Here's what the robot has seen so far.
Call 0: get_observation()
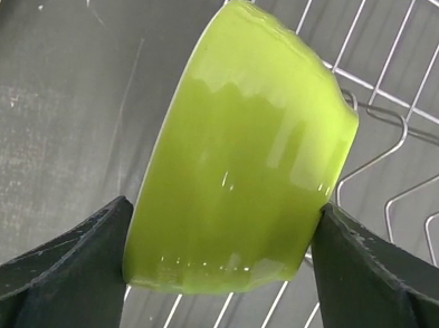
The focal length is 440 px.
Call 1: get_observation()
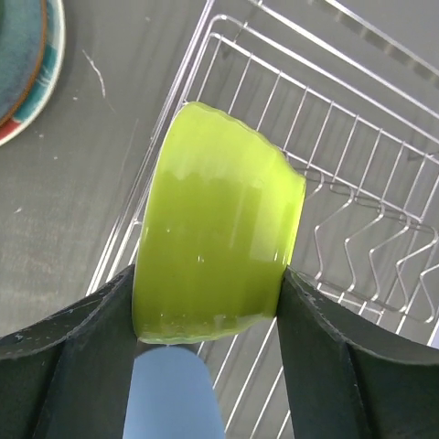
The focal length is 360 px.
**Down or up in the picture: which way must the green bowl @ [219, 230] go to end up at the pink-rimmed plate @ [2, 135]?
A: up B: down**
A

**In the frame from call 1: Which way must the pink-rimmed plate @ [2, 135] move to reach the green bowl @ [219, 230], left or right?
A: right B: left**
A

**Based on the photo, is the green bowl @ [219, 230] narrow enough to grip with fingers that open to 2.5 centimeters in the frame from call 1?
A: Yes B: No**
B

